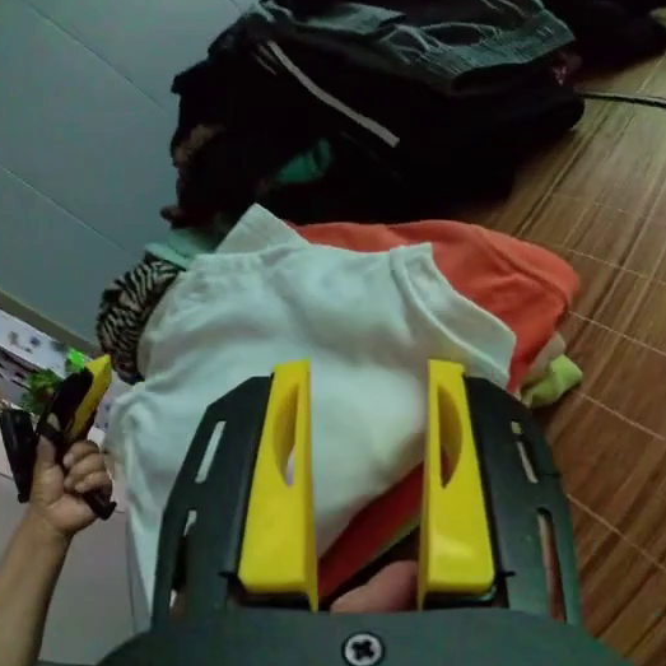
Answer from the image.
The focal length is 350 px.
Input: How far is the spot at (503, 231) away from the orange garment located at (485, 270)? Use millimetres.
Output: 132
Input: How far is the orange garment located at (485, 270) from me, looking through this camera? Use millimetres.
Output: 213
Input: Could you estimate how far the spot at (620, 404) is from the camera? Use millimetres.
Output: 176
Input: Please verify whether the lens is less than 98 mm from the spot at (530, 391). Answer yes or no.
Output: no
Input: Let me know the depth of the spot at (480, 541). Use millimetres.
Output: 58
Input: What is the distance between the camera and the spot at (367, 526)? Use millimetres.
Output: 191
